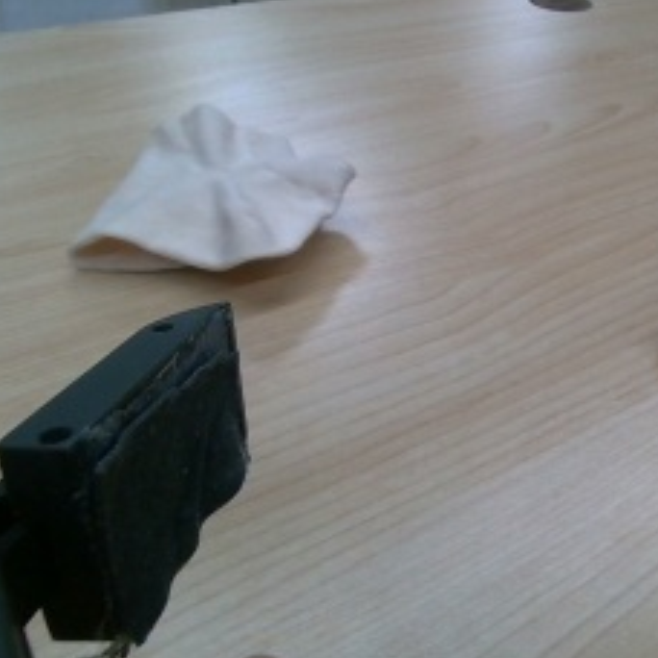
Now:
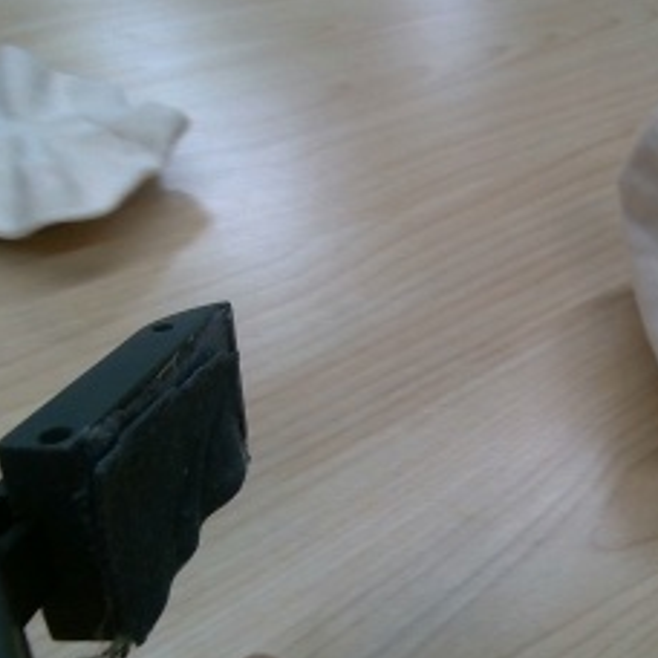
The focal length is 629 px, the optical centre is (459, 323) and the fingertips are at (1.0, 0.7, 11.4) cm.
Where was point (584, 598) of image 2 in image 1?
out of view
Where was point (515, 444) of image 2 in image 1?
out of view
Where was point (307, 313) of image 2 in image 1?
[462, 347]
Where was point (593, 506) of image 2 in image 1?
out of view
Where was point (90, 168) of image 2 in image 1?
[276, 212]
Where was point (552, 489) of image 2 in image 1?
out of view
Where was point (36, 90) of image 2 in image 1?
[225, 141]
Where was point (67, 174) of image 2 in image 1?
[261, 216]
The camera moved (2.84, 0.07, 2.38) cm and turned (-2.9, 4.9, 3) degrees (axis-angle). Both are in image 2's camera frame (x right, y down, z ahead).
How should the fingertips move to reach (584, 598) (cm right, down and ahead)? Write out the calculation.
In image 1: out of view, so can't triangulate
Estimated depth ≈ 13.5 cm
Right of the camera = (x - centre x) × depth / focal length = (584 - 459) × 13.5 / 629 = 2.7 cm
Down from the camera = (y - centre y) × depth / focal length = (598 - 323) × 13.5 / 629 = 5.9 cm
Offset = (right, down, depth) - fingertips = (2.7, 5.9, 13.5) - (1.0, 0.7, 11.4) = (1.7, 5.2, 2.1) cm
Between the fingers? no
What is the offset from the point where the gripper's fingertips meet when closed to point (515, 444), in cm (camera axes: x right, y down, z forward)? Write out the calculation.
In image 1: out of view, so can't triangulate
Estimated depth ≈ 16.1 cm
Right of the camera = (x - centre x) × depth / focal length = (515 - 459) × 16.1 / 629 = 1.4 cm
Down from the camera = (y - centre y) × depth / focal length = (444 - 323) × 16.1 / 629 = 3.1 cm
Offset = (right, down, depth) - fingertips = (1.4, 3.1, 16.1) - (1.0, 0.7, 11.4) = (0.4, 2.4, 4.7) cm
Between the fingers? no
